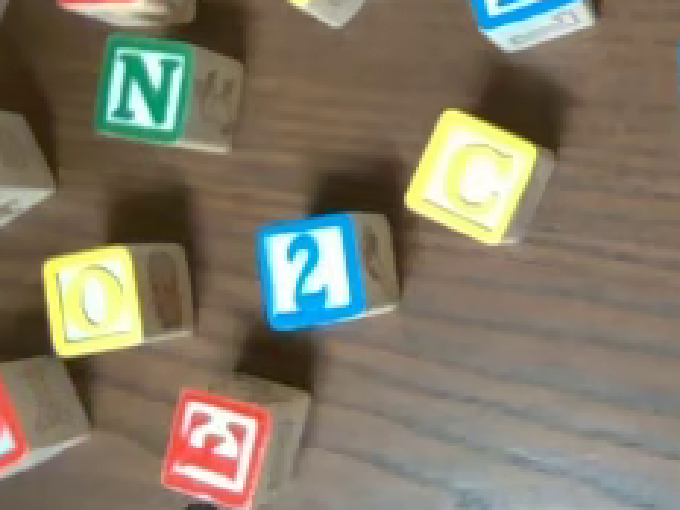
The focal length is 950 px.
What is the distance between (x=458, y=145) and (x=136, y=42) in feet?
0.342

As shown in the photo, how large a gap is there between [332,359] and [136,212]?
0.273 ft

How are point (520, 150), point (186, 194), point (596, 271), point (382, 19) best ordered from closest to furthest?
1. point (520, 150)
2. point (596, 271)
3. point (382, 19)
4. point (186, 194)

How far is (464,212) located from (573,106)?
50 millimetres

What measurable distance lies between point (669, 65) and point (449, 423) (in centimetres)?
12.7

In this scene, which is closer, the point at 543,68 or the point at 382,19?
the point at 543,68

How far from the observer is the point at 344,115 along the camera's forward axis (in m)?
0.305

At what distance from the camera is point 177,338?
0.329 metres

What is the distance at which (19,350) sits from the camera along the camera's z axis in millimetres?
352

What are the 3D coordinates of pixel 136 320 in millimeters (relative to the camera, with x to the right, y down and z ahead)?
(-57, 19, 299)

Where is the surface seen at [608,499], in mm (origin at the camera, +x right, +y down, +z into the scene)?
(79, 73, 274)

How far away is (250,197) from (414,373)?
3.06 inches

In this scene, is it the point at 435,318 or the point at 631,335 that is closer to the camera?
the point at 631,335

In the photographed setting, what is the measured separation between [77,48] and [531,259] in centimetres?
17.1

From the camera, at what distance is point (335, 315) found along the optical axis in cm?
27.5

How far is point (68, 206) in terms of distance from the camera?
0.344 metres

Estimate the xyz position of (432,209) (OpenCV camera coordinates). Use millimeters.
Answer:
(26, -13, 263)

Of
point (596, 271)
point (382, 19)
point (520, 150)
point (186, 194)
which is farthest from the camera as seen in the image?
point (186, 194)

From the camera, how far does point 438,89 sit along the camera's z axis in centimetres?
29.3

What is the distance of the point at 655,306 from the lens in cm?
26.8

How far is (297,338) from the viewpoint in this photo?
31.3 cm

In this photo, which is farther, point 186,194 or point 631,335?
point 186,194

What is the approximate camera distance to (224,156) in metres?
0.322
